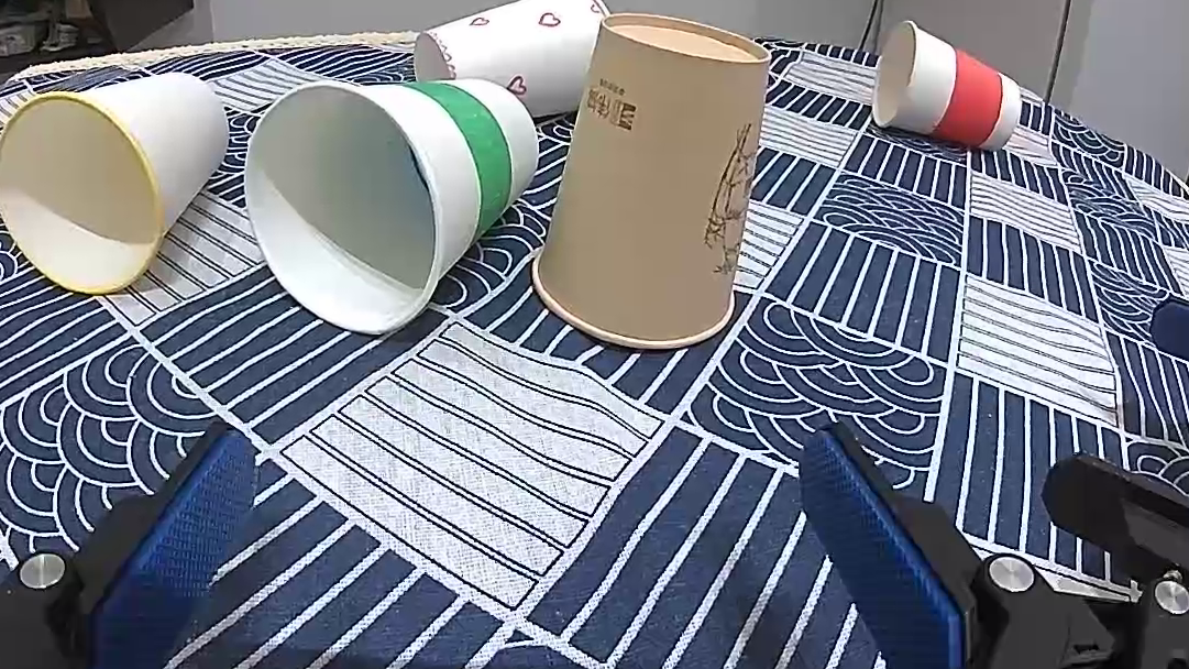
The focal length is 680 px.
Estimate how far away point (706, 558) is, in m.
0.135
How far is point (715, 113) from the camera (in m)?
0.170
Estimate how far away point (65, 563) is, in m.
0.062
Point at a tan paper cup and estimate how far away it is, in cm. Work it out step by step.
Pixel: (638, 260)
Opposite edges: (565, 168), (748, 198)
Size in pixels = sqrt((748 - 565)^2 + (198 - 168)^2) = 185 px
Real size: about 5.3 cm
Depth = focal length * real size / size in pixels = 680 * 5.3 / 185 = 19.5 cm
